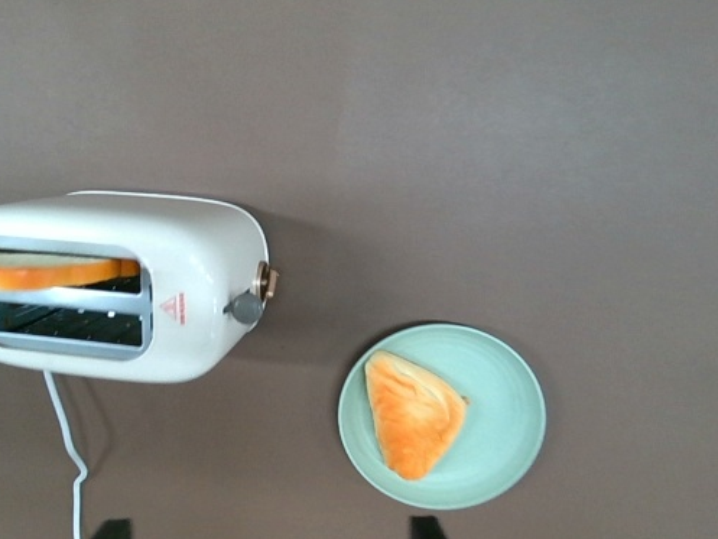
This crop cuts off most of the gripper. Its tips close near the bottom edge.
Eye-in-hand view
I need to center on the small grey button near x=244, y=307. Shift left or right? Answer: left
Is the small grey button near x=244, y=307 still farther away than 21in along the line the tool tip is pointing? Answer: no
